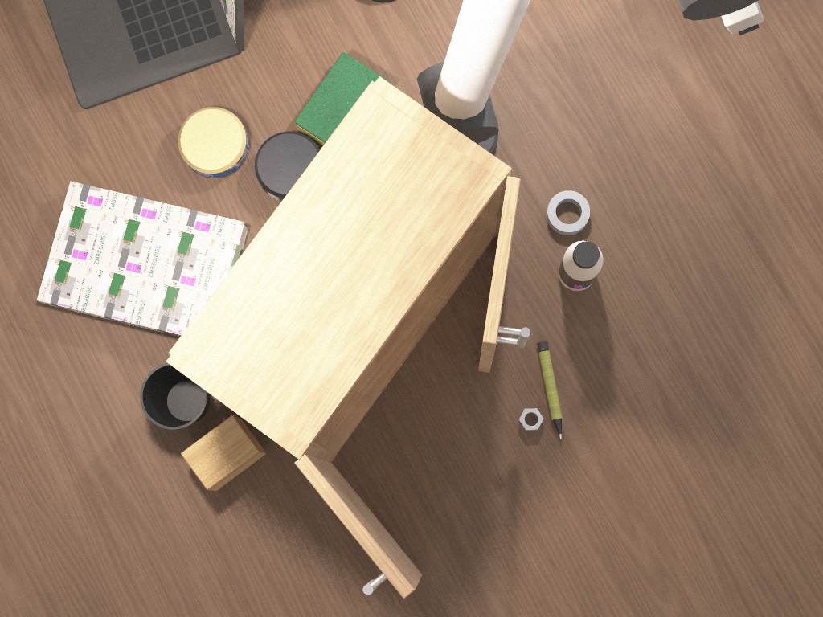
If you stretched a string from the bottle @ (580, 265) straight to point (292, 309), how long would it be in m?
My estimate is 0.37 metres.
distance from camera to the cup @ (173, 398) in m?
Estimated at 1.71 metres.
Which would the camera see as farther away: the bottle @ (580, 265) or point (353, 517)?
the bottle @ (580, 265)
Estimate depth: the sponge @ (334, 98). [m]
That's 1.72 metres.
